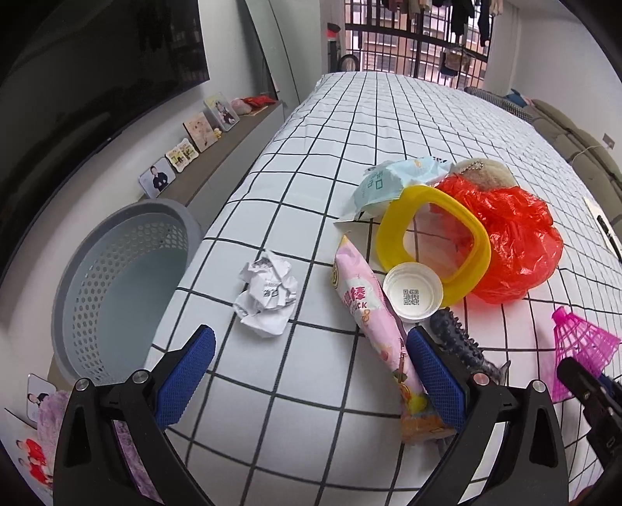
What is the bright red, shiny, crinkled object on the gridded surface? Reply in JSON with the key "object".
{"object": "plastic bag"}
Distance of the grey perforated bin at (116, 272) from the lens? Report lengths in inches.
Maybe 11.7 inches.
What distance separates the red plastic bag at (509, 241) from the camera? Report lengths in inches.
Approximately 4.3 inches.
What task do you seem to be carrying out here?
You seem to be clearing clutter off the table, perhaps into a bin.
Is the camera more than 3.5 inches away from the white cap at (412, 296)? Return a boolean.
true
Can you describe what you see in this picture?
A two-jawed gripper with blue pads reaches over a white surface with a black grid pattern that holds assorted items, in a room with a large screen on the wall, a sofa and a barred window.
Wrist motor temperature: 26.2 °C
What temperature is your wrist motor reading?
26.2 °C
